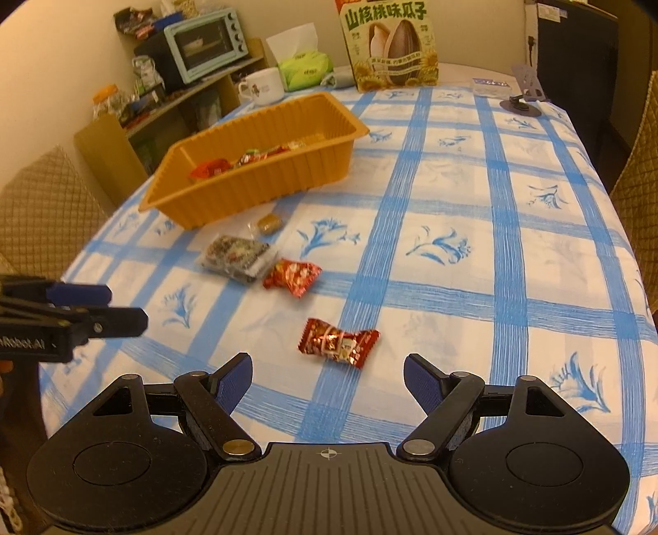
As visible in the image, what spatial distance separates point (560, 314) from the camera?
0.632 feet

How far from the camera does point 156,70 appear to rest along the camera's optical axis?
3.032 feet

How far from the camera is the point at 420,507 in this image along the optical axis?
0.130 ft

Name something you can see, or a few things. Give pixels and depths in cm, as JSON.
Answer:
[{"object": "red wrapped candy", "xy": [337, 342], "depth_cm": 20.6}]

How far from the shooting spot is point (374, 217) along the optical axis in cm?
30.0

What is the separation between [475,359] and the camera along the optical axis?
19.2 centimetres

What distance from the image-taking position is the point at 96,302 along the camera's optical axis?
0.197 meters

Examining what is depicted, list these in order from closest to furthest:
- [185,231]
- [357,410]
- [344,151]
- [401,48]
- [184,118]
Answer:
[357,410] < [344,151] < [185,231] < [401,48] < [184,118]

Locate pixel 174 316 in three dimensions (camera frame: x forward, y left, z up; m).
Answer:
(0.272, 0.150, -0.031)

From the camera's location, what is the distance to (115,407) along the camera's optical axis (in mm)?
67

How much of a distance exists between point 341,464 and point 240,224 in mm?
321

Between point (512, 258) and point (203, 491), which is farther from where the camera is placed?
point (512, 258)

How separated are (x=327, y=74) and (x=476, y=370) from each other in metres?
0.784

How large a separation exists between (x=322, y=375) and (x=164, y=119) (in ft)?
5.185

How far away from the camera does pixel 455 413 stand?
69 mm

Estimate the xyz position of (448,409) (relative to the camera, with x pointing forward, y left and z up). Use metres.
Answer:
(0.070, -0.031, -0.032)

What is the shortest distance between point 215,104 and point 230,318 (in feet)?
4.307

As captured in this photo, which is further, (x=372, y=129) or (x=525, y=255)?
(x=372, y=129)
